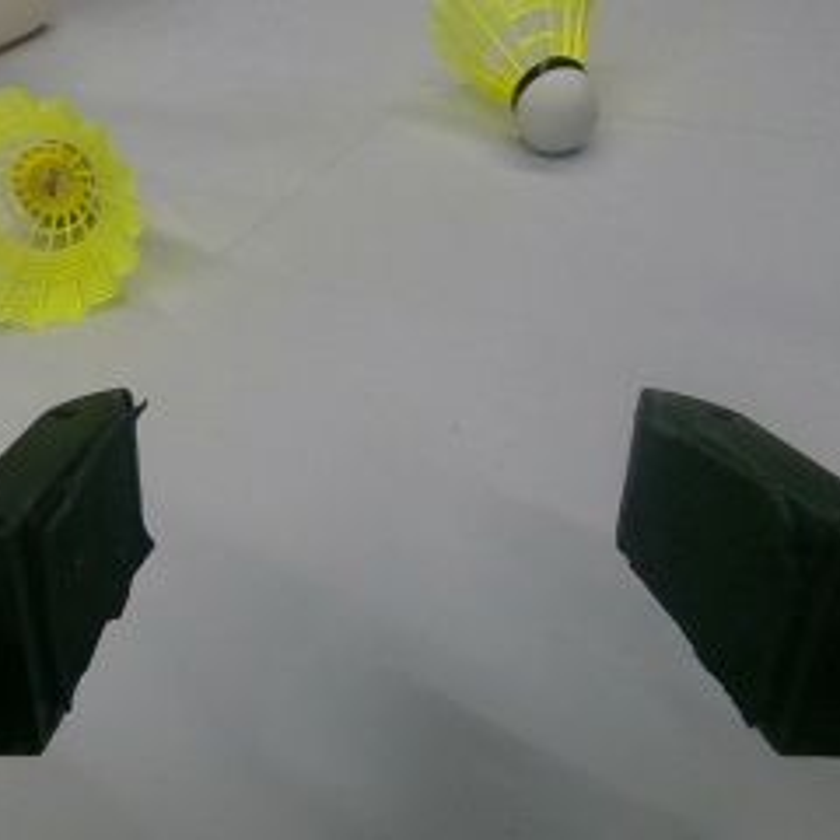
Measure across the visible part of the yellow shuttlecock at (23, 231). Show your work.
Physical span ≈ 6.3 cm
Endpoints: (1, 93), (39, 324)
Apparent span = sqrt((39 - 1)^2 + (324 - 93)^2) = 234 px
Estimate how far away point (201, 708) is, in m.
0.13
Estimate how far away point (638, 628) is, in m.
0.13
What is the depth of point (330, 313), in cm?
21.0
